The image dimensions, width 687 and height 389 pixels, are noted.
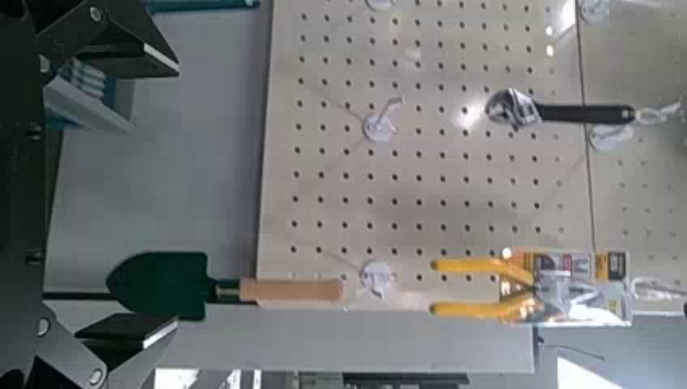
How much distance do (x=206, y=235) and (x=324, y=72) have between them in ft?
0.811

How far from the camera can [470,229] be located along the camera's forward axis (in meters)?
0.412

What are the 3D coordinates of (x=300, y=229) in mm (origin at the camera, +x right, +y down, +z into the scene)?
(-51, 37, 402)

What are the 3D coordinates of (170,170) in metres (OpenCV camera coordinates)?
(-0.217, -0.032, 0.435)

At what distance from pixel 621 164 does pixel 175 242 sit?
0.557 meters

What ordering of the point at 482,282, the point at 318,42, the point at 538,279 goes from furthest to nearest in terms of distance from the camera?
the point at 318,42 → the point at 482,282 → the point at 538,279

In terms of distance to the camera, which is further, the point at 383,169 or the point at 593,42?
the point at 593,42

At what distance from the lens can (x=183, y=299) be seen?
302 millimetres

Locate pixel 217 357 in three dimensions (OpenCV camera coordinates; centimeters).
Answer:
(-14.6, 18.5, 40.1)

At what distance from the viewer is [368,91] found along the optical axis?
0.430 m

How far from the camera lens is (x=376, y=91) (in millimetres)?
430

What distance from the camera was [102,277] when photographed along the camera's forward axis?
0.413 m

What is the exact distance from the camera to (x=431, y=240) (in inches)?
16.04

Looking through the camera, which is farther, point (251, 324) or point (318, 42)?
point (318, 42)

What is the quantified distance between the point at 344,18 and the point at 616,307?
0.439 m

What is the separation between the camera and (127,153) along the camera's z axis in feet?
1.431

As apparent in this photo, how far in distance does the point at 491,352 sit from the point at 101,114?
1.547 feet

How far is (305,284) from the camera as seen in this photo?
0.996 ft

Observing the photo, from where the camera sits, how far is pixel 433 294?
0.399m

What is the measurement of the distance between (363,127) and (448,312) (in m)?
0.228

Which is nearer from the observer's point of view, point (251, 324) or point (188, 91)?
point (251, 324)

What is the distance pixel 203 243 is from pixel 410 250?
248mm

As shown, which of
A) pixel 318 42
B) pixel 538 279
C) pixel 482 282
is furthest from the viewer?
pixel 318 42
